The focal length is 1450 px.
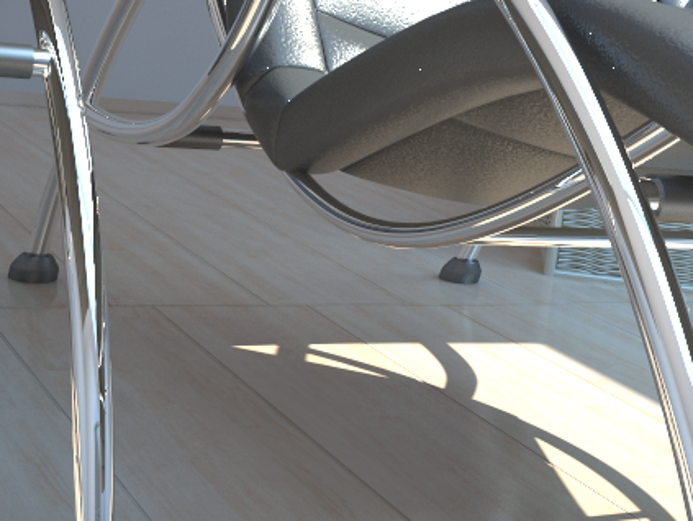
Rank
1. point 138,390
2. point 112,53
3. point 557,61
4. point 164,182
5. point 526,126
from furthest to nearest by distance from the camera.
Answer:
1. point 164,182
2. point 112,53
3. point 138,390
4. point 526,126
5. point 557,61

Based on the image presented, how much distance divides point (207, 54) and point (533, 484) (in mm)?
3173

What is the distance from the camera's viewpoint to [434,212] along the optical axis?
3349mm

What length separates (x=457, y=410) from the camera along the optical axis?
1862 millimetres

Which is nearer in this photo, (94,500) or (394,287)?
(94,500)

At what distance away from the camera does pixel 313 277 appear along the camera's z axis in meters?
2.53

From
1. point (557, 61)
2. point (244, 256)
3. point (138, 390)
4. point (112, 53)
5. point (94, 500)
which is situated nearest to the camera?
point (557, 61)

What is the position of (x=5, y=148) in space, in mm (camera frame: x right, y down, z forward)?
(-809, -270, 3567)

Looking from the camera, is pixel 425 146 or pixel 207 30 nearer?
pixel 425 146

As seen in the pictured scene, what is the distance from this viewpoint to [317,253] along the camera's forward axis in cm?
275

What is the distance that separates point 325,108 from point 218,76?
0.20m

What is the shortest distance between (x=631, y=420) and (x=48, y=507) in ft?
2.63

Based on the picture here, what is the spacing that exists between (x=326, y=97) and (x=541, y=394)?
71 centimetres

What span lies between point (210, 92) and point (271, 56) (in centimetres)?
8

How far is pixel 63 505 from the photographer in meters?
1.44

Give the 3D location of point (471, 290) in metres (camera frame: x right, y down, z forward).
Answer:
(0.22, 0.05, 2.57)

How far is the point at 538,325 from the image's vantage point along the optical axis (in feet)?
7.76

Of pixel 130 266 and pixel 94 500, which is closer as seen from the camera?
pixel 94 500

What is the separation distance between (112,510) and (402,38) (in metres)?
0.47

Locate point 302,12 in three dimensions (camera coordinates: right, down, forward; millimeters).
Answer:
(-50, -281, 1651)

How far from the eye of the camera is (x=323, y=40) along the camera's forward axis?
1.66 m

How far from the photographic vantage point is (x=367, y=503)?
1514 mm

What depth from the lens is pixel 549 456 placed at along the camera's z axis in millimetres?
1719
